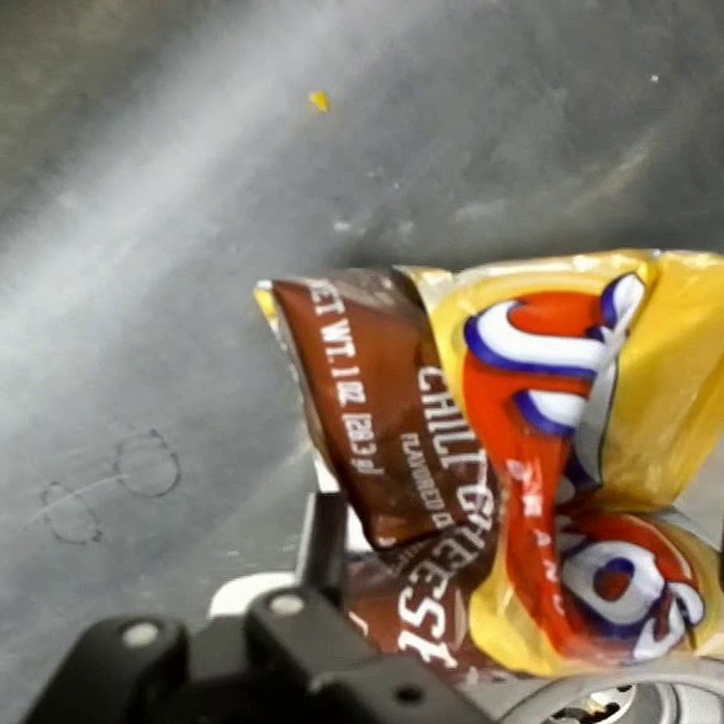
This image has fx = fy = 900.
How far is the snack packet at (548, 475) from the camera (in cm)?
16.8
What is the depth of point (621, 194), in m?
0.20
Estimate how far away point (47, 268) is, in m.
0.19
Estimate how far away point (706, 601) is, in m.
0.18
